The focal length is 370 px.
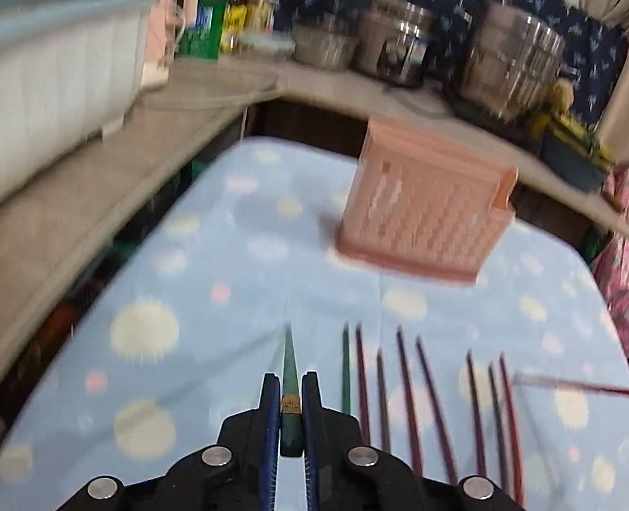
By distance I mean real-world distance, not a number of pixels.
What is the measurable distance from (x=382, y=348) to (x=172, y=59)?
2.388ft

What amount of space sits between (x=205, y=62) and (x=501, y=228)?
0.68 metres

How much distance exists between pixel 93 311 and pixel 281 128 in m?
0.72

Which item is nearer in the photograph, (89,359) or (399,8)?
(89,359)

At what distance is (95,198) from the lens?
31.0 centimetres

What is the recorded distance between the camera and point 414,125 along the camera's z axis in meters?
0.76

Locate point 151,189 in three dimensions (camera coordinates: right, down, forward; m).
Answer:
(-0.166, -0.070, 0.354)

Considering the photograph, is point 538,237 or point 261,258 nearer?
point 261,258

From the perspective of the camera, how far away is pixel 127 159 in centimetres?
37.2

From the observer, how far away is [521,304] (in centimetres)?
43.3

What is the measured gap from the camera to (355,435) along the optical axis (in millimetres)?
81

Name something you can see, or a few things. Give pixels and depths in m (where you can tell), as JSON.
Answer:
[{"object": "blue spotted tablecloth", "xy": [198, 281], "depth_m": 0.346}, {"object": "green chopstick", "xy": [289, 372]}]

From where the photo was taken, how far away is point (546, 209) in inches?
35.20

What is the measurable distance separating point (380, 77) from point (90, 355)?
99.3cm

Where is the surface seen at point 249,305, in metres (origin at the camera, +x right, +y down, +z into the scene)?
(-0.060, 0.046, 0.339)

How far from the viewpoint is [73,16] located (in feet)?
0.72

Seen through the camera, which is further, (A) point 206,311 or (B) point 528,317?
(B) point 528,317

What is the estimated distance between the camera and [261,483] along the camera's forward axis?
2.54 inches
